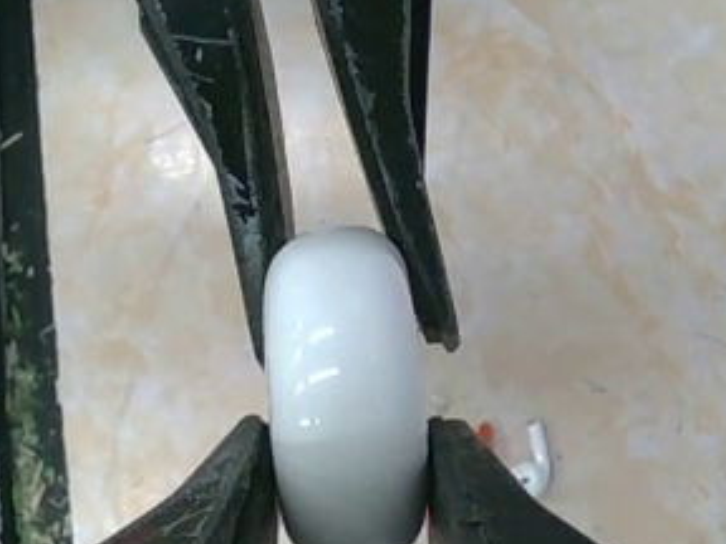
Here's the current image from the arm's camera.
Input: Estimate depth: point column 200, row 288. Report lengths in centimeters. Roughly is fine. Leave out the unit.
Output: 44
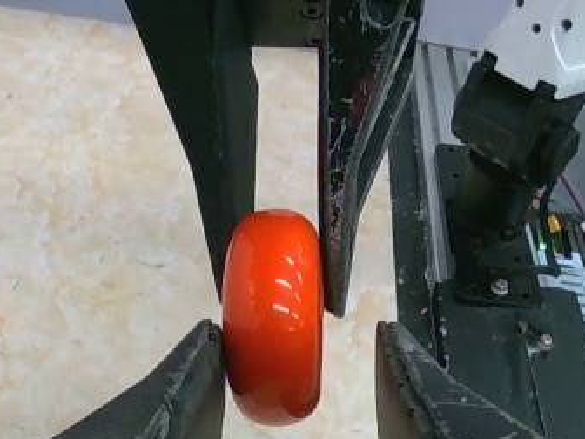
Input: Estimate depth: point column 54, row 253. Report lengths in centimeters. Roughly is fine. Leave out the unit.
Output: 50
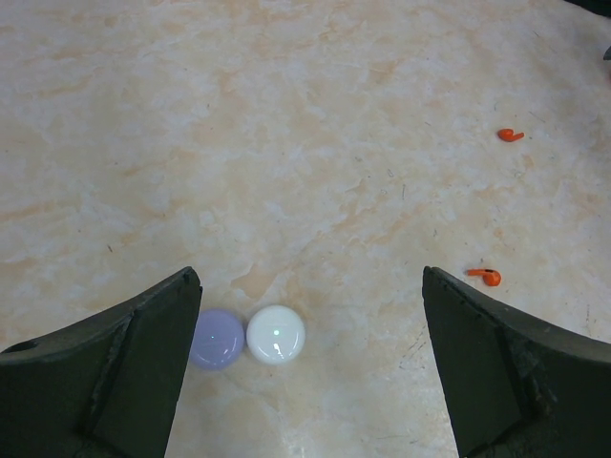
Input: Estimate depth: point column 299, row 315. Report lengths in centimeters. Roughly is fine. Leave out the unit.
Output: 33
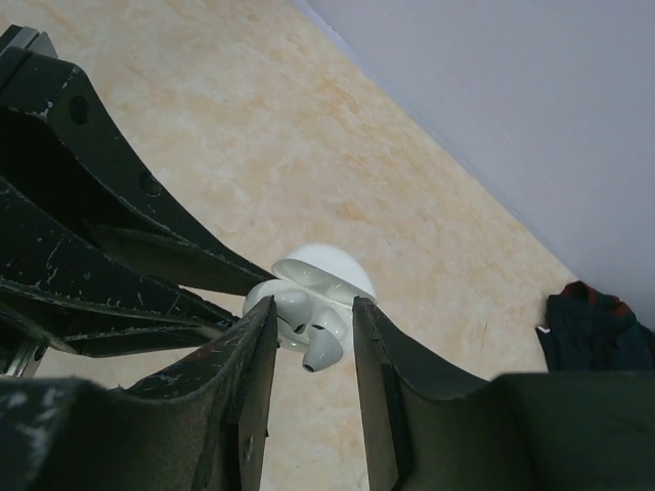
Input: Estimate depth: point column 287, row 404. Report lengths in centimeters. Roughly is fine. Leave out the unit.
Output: 42
